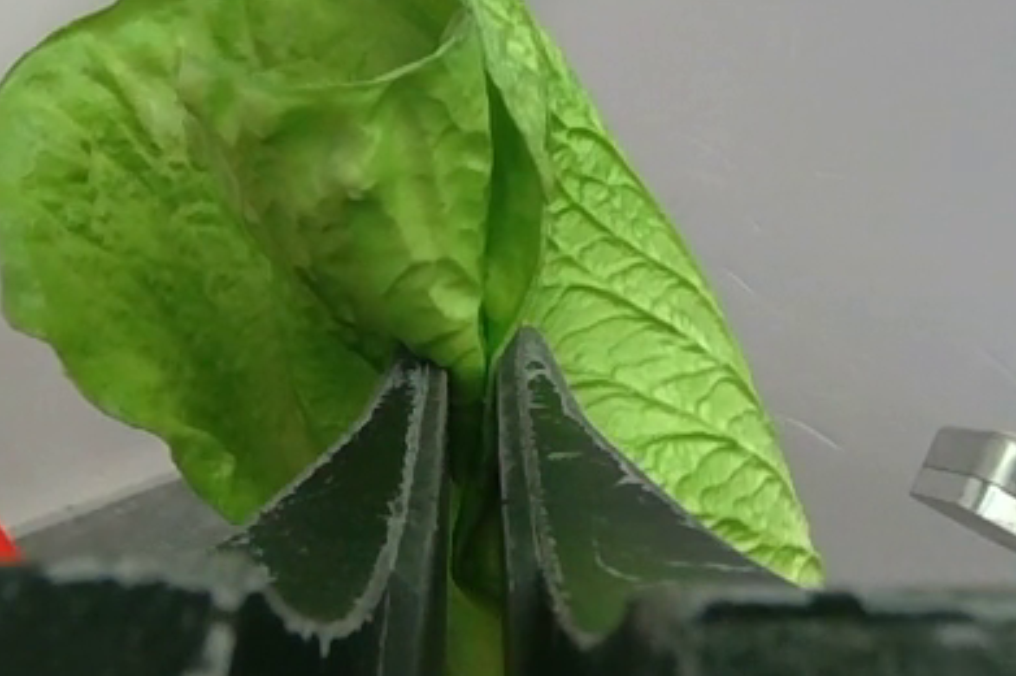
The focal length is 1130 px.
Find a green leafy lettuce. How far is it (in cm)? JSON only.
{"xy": [307, 180], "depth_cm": 12.1}
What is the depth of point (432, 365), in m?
0.126
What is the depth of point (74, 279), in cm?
13.7
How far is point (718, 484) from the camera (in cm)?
14.9
